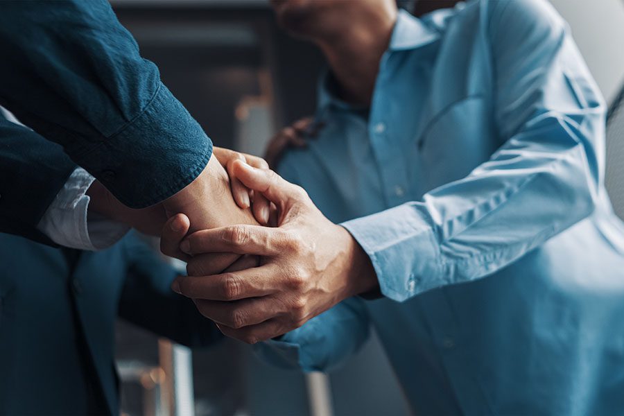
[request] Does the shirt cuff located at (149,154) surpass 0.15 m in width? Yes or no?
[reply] no
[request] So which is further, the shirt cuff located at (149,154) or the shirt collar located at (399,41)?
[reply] The farther one is the shirt collar.
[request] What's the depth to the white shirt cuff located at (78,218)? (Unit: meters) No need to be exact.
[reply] 0.83 m, roughly.
